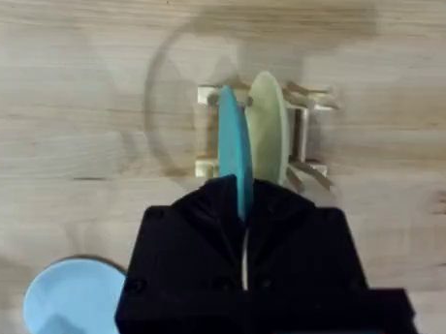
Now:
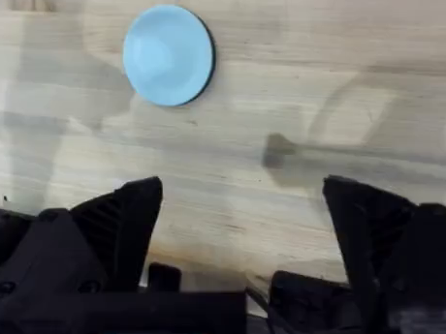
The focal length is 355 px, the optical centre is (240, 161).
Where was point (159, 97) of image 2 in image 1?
out of view
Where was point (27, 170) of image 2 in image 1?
out of view
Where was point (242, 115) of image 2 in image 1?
out of view
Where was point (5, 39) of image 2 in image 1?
out of view
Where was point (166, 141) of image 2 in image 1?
out of view
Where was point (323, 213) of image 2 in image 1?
out of view
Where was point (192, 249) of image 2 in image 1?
out of view
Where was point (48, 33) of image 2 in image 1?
out of view
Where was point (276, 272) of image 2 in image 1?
out of view
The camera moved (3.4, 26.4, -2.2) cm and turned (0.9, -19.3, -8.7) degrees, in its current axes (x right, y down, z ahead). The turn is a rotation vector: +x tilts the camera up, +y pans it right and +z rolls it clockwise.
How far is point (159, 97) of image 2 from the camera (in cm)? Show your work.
In image 1: out of view, so can't triangulate
Depth by eye ≈ 42.9 cm
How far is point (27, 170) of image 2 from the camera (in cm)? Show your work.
In image 1: out of view, so can't triangulate
Depth by eye ≈ 51.5 cm
